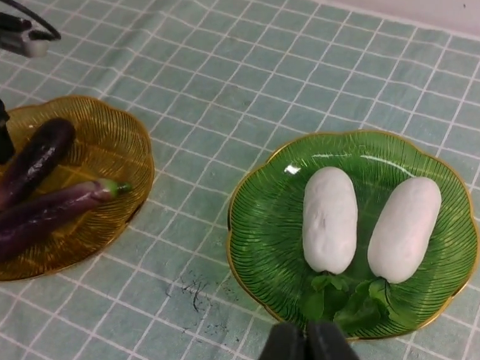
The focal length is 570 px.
If you stood in front of the camera looking at it, would the green plate at x=376, y=308 be on your right?
No
If the image were rotated by four quarter turns, would the amber plate at x=109, y=153 sit on the left or right?
Left
